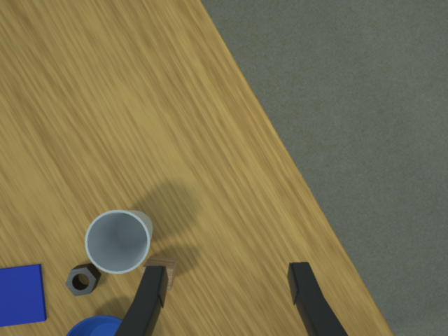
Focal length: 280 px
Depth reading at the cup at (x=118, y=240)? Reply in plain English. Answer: Around 416 mm.
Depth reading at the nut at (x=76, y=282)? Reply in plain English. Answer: Around 412 mm.
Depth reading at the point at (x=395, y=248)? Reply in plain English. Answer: Around 1254 mm.
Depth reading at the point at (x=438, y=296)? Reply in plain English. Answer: Around 1261 mm.
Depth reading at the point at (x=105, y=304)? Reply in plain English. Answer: Around 423 mm.
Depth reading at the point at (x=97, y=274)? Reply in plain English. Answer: Around 413 mm.
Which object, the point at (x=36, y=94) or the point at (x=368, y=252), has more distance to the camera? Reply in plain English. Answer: The point at (x=368, y=252), it's more distant.
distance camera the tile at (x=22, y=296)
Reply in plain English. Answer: The tile at (x=22, y=296) sits about 412 mm away.
